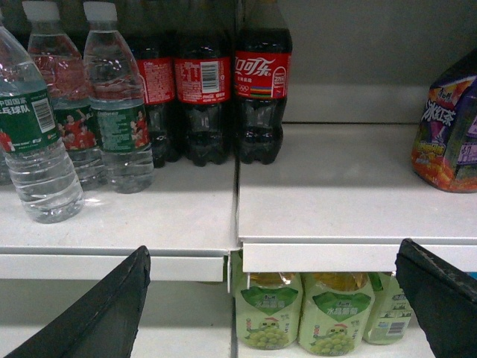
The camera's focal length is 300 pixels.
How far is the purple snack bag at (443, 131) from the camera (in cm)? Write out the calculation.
Physical size ≈ 15.0 cm
Edge pixels: (443, 72), (443, 190)
Apparent size = 190 - 72 = 118 px
Distance from the camera = focal length * physical size / apparent size = 300 * 15.0 / 118 = 38.1 cm
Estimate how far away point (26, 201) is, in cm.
32.4
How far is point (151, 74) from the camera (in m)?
0.390
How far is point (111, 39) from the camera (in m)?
0.324
